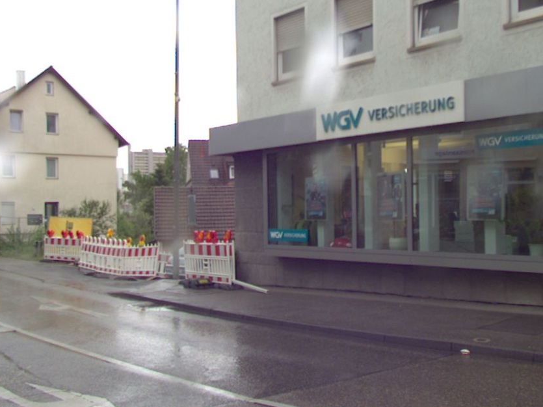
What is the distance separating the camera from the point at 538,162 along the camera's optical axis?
16317 mm

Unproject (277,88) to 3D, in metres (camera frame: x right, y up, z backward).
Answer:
(0.12, 2.54, -14.85)

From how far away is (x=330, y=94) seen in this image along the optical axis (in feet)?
44.8

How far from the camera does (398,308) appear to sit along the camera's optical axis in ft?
36.4

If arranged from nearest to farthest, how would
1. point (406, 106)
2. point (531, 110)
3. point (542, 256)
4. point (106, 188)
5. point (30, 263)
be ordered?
1. point (531, 110)
2. point (542, 256)
3. point (406, 106)
4. point (30, 263)
5. point (106, 188)

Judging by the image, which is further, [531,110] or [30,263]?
[30,263]

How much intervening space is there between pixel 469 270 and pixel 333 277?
3124 millimetres

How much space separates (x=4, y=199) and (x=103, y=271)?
21.8 m

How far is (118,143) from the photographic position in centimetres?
4499

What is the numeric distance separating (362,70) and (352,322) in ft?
17.3

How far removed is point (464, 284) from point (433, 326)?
2.10 m

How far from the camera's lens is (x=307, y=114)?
13251 mm

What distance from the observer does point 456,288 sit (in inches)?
446

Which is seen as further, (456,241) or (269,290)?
(269,290)

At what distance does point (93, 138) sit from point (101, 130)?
825 millimetres

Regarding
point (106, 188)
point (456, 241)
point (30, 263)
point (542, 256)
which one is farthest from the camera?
point (106, 188)

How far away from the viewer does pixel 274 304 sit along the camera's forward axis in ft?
40.5

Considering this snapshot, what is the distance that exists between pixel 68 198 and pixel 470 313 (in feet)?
120

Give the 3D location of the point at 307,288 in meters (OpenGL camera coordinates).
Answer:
(0.77, -1.81, -14.14)

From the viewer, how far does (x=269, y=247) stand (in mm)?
14506

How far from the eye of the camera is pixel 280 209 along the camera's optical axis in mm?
14786

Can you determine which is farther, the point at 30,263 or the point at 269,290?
the point at 30,263

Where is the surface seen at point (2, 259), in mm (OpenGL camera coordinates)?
(-13991, -2789, -32986)
